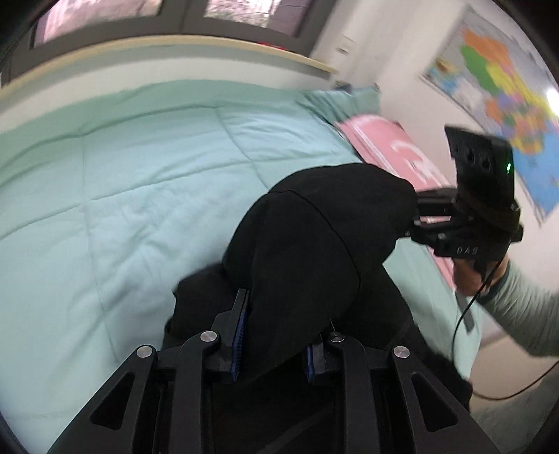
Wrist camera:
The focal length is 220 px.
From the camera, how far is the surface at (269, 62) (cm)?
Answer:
57.2 centimeters
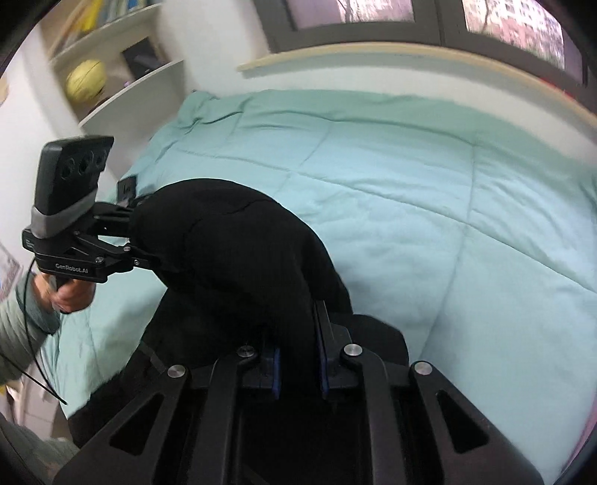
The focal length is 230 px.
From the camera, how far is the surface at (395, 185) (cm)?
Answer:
37.1 centimeters
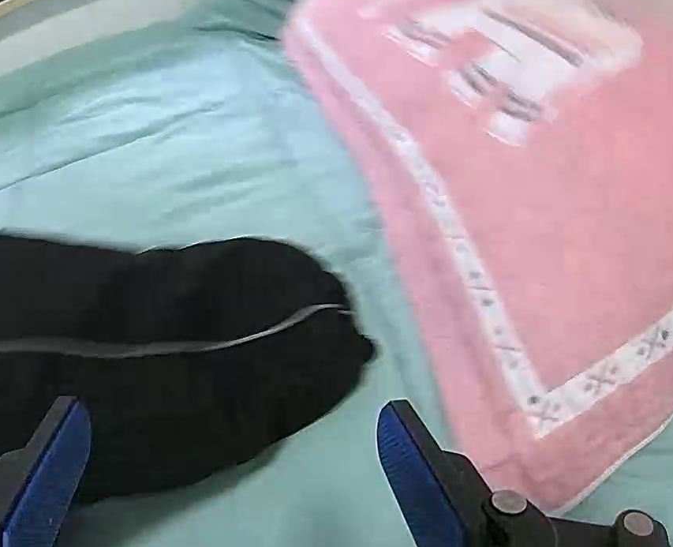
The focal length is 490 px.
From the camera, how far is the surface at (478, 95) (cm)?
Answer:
34.2 centimeters
